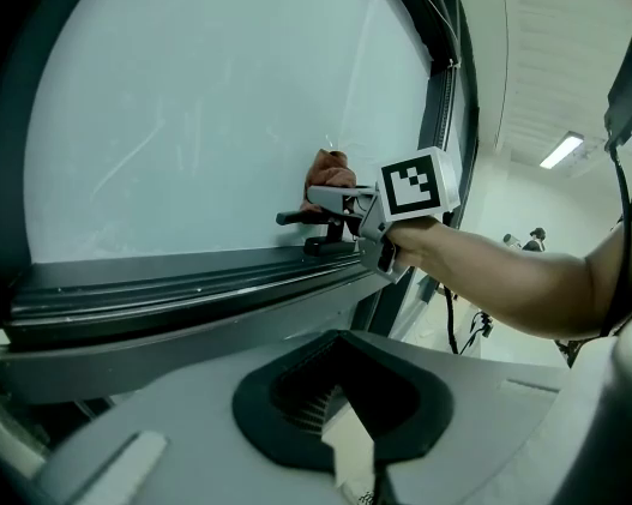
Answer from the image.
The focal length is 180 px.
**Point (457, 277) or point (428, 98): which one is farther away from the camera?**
Point (428, 98).

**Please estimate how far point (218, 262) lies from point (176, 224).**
6.4 centimetres.

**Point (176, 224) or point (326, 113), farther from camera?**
Point (326, 113).

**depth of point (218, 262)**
19.7 centimetres.

